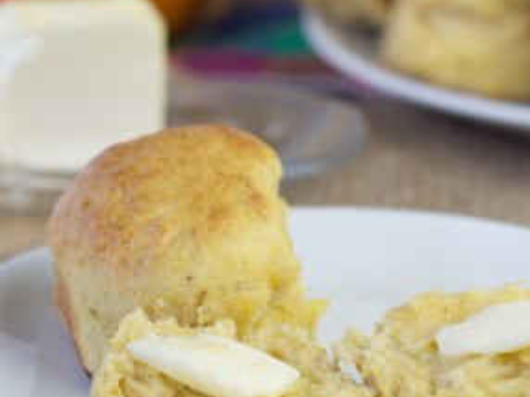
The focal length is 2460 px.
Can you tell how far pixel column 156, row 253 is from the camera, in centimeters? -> 52.2 centimeters
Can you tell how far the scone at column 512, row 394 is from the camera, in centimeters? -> 49.0 centimeters
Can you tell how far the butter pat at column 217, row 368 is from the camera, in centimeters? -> 48.4 centimeters
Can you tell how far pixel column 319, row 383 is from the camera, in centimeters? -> 49.7 centimeters
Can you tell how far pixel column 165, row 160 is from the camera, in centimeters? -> 54.4 centimeters
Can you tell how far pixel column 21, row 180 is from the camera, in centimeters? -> 70.2 centimeters
